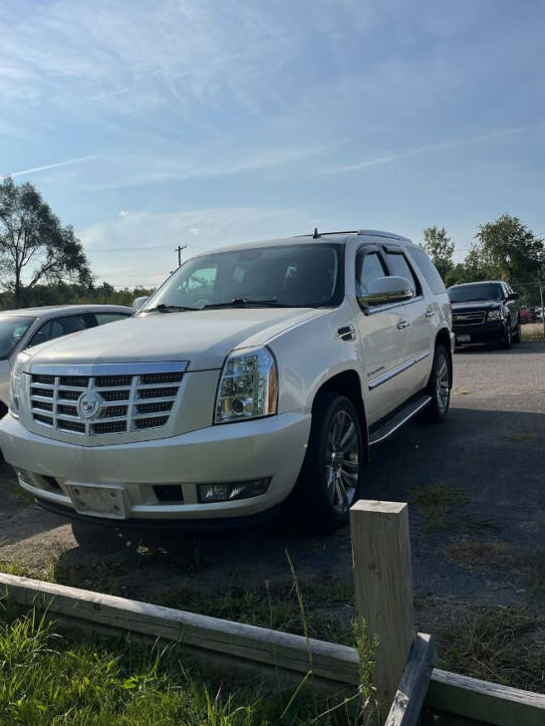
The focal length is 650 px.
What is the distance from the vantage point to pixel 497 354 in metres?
14.9

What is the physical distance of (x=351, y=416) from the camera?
404 cm

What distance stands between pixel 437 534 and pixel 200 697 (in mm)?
1972

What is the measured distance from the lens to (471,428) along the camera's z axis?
6.55 metres

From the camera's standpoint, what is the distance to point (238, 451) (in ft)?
10.3

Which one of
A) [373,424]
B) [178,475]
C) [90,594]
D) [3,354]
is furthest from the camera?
[3,354]

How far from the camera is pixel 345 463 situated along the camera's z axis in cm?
397

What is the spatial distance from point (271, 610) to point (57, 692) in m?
0.90

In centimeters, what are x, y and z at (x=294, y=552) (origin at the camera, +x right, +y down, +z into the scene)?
(12, 107, 365)

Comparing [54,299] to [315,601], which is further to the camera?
[54,299]

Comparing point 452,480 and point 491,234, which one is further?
point 491,234

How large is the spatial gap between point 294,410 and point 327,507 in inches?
25.4

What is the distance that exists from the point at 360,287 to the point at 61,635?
302 centimetres

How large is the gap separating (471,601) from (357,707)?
3.52 feet

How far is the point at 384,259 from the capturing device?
5.56 m

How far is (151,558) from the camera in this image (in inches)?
145

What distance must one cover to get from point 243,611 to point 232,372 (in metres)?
1.12

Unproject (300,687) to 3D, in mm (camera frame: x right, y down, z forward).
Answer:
(90, 1048, 2084)

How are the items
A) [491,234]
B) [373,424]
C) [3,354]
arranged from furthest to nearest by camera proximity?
1. [491,234]
2. [3,354]
3. [373,424]

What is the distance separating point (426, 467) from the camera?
206 inches

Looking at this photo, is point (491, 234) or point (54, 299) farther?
point (491, 234)

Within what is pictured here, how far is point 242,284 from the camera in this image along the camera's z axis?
15.6 feet

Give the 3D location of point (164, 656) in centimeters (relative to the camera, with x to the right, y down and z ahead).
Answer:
(-40, 109, 239)
